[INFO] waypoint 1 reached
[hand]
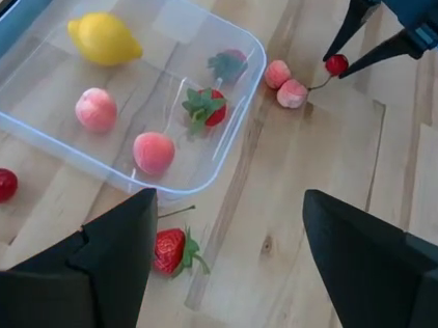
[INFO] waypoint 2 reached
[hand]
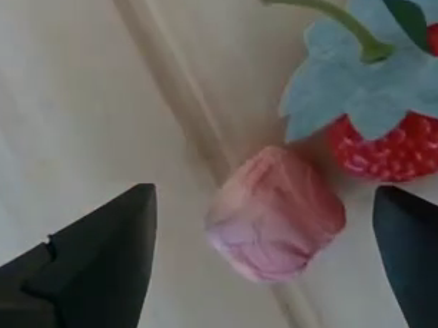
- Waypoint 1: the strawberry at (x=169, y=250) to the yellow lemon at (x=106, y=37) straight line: 17.6 centimeters
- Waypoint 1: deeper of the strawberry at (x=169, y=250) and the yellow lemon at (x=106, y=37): The yellow lemon
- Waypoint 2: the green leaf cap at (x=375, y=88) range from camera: 8.1 centimeters
